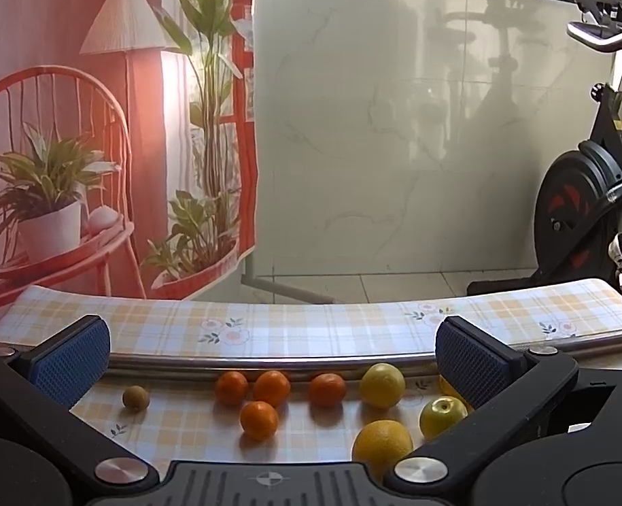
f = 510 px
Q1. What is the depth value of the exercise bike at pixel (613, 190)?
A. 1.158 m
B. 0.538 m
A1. A

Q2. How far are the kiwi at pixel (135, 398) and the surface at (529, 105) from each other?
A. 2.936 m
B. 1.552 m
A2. B

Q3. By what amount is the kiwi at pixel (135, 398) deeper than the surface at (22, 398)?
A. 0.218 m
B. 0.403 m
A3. B

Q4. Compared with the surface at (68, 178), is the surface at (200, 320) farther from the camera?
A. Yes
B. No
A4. B

